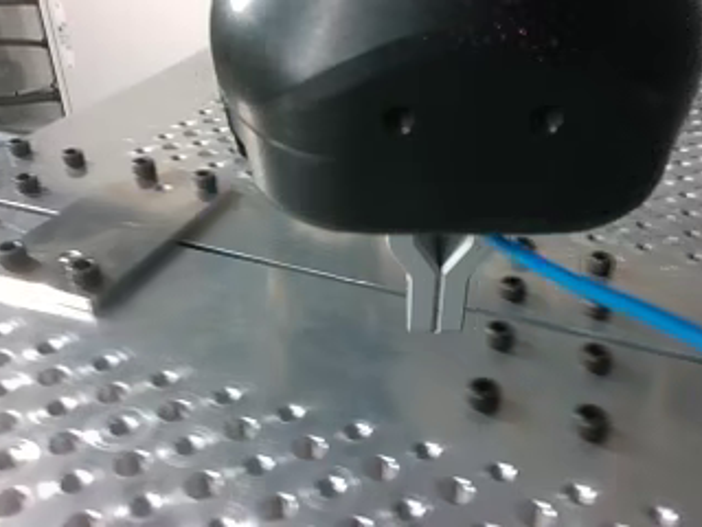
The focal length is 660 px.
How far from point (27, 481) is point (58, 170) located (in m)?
0.188

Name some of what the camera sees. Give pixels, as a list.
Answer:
- cable (683,337)

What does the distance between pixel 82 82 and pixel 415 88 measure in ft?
6.044

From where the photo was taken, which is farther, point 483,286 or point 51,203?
point 51,203

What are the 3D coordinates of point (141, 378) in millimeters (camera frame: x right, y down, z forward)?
(-62, 34, 201)

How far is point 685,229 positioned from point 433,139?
250mm

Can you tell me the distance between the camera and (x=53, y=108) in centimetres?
207.4

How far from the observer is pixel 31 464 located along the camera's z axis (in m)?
0.173

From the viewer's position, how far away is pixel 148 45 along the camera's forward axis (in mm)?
1605

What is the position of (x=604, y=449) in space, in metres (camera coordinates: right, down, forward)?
(0.070, 0.051, 0.180)

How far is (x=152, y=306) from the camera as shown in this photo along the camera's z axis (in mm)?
231

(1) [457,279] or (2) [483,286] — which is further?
(2) [483,286]

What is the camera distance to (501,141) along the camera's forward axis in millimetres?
79

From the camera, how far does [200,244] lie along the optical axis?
0.266 m

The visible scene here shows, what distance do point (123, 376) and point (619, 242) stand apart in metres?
0.200

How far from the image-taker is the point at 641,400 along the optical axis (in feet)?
0.644

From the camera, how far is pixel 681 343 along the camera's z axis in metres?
0.220

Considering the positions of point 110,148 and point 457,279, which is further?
point 110,148
